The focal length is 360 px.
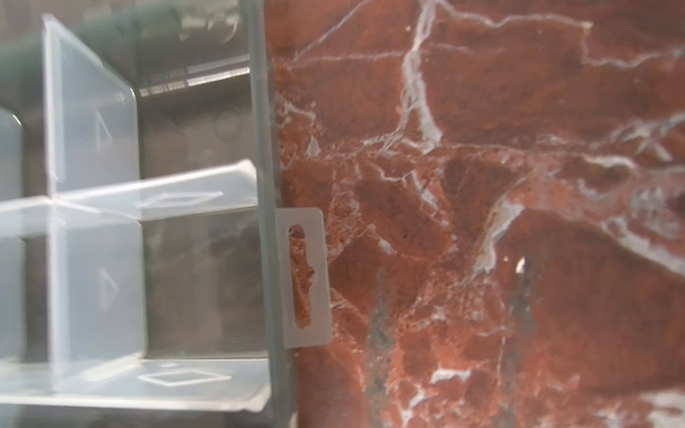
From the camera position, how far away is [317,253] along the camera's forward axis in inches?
4.81

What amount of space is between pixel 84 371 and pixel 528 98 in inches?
7.83

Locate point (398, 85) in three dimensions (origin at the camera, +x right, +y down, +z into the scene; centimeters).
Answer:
(2.1, -5.2, 17.2)

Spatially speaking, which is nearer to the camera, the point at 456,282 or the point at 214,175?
the point at 214,175

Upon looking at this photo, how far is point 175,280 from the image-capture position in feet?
0.53

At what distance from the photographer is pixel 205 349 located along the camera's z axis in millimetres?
156

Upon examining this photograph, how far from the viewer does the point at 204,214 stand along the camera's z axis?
164 mm

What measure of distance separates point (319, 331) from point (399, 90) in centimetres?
10.6

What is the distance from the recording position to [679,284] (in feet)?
0.52

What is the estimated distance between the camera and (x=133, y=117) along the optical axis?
0.546 feet

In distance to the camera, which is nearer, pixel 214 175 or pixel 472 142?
pixel 214 175

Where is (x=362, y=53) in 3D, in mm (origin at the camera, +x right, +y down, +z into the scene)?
(6, -66, 175)

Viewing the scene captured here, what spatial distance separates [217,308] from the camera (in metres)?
0.16

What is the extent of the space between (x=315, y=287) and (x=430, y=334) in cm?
6.2

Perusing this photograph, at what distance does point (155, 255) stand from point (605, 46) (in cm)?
20.6

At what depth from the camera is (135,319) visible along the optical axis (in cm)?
14.8

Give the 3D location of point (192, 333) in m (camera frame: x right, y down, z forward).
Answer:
(-0.071, 0.054, 0.157)

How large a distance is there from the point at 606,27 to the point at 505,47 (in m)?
0.03

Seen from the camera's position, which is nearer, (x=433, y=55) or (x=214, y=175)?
(x=214, y=175)

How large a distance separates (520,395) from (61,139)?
19.5 centimetres

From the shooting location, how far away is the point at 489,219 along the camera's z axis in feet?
0.54
